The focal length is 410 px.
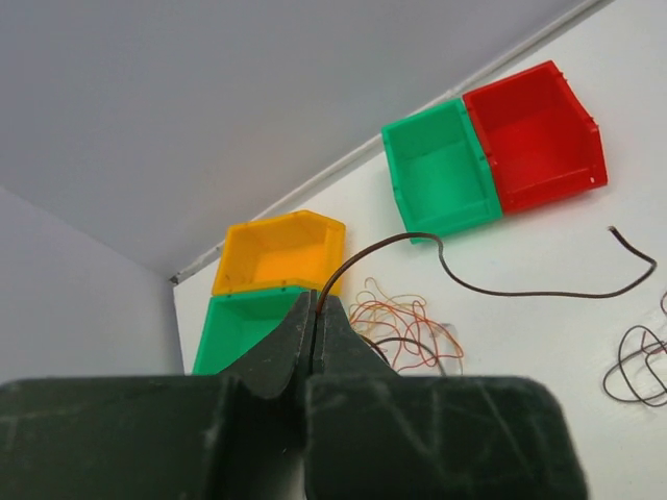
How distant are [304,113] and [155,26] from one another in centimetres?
23.4

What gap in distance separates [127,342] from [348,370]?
61.9 cm

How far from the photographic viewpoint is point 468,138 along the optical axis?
1.730ft

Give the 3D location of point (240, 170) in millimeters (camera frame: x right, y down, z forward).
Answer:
(-160, -142, 676)

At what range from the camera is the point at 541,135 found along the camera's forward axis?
22.31 inches

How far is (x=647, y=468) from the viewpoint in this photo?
359 millimetres

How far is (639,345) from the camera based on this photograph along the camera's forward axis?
405 mm

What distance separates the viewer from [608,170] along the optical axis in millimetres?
507

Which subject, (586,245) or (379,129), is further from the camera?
(379,129)

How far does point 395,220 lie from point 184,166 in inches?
13.27

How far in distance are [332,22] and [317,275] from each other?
356mm

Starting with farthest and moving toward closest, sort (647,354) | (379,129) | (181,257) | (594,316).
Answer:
1. (181,257)
2. (379,129)
3. (594,316)
4. (647,354)

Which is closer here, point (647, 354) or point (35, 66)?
point (647, 354)

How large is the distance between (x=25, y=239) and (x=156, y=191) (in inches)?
7.38

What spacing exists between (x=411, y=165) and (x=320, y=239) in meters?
0.183

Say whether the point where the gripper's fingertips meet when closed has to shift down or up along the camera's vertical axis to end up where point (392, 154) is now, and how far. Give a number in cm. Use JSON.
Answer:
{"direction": "up", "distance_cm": 15.7}

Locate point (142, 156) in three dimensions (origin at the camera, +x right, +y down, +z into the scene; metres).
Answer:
(-0.287, -0.146, 0.599)

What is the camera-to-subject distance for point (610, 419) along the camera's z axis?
38.6 centimetres

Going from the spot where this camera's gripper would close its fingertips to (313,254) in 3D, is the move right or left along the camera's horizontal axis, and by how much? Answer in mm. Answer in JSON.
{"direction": "left", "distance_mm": 31}

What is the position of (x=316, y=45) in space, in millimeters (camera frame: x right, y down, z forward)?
(-28, -297, 572)

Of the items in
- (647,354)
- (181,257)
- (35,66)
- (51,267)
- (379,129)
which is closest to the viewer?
(647,354)

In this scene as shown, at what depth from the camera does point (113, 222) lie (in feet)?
2.168

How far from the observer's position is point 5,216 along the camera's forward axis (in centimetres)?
53.6

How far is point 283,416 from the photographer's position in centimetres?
4.7

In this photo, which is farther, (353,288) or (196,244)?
(196,244)

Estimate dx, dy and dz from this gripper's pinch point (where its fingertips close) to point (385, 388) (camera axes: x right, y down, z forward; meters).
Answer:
(0.010, -0.006, -0.117)

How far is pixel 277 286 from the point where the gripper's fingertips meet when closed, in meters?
0.398
